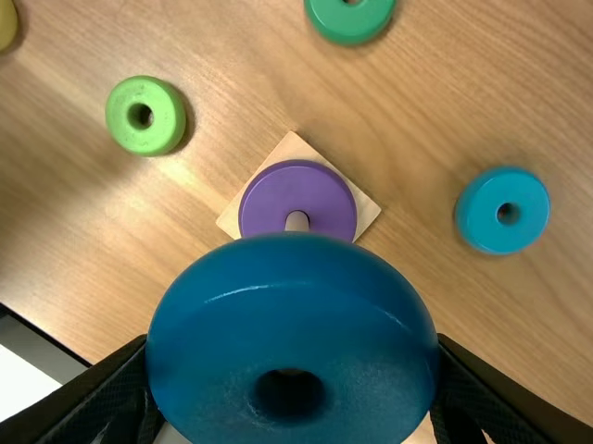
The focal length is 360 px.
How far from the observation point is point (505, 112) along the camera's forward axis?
0.25 meters

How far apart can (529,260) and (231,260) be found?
28.2 cm

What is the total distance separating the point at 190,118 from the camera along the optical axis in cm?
25.6

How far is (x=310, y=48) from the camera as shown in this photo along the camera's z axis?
0.24 metres

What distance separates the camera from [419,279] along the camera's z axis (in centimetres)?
27.9

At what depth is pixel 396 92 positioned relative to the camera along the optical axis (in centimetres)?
24.9

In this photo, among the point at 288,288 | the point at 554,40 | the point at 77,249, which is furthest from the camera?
the point at 77,249

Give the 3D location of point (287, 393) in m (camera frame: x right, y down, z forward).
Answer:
(-0.001, 0.040, 0.084)

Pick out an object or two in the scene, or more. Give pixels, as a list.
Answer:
- purple ring (298,190)
- dark blue ring (288,278)
- peg (296,221)
- light blue ring (502,211)

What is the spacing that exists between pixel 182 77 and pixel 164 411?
0.744 ft

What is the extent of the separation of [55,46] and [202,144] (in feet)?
0.40

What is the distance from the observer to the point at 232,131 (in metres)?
0.26

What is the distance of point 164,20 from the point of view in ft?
0.79

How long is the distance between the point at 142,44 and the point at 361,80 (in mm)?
153

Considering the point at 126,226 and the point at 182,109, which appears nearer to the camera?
the point at 182,109

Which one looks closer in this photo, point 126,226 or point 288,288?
point 288,288

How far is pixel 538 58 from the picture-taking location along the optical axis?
0.789ft

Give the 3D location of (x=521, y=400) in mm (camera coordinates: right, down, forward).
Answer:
(39, 30, 60)
